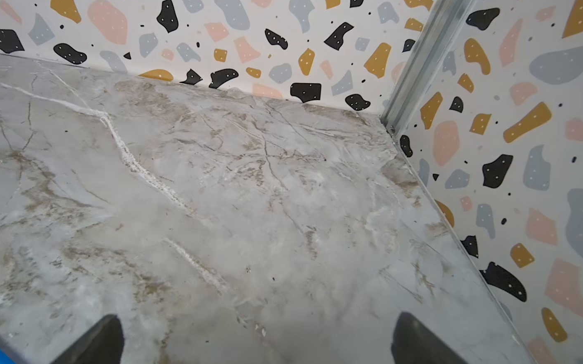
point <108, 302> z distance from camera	0.184m
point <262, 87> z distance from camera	0.489m
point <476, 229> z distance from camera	0.385m
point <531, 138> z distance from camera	0.333m
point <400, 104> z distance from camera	0.518m
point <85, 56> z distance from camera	0.413m
